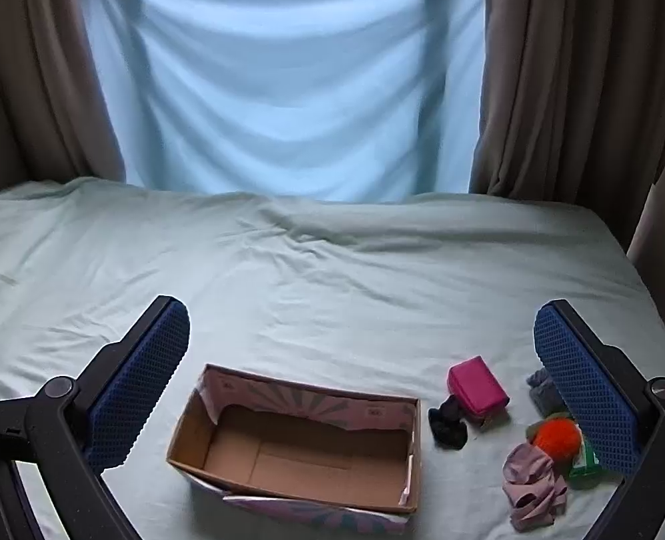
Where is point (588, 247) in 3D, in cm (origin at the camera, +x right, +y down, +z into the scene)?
(58.9, -3.1, 82.0)

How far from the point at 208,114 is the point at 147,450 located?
933 mm

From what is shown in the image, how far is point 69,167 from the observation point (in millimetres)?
1108

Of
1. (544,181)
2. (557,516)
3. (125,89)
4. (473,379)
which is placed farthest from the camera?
(125,89)

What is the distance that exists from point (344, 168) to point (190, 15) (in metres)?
0.641

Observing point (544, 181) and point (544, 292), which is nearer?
point (544, 292)

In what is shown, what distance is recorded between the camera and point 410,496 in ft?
1.414

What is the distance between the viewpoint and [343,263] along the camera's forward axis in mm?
864

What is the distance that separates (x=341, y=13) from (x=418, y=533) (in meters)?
1.103

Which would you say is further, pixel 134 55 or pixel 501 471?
pixel 134 55

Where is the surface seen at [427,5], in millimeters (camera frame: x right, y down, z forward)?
(237, -660, 860)

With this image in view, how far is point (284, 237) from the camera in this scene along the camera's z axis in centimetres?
92.1

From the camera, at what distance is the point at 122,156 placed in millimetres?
1255

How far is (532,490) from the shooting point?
1.441ft

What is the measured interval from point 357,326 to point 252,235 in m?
0.347

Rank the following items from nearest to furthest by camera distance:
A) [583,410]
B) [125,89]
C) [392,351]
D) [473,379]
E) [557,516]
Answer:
1. [583,410]
2. [557,516]
3. [473,379]
4. [392,351]
5. [125,89]

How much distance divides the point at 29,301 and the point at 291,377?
0.647 m

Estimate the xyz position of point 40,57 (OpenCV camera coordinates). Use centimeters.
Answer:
(-87.3, -55.3, 85.0)

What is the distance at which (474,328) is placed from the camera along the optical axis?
724mm

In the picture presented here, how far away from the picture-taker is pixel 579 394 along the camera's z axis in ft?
0.281

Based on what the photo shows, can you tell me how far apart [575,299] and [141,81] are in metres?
1.314

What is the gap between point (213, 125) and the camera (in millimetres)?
1138
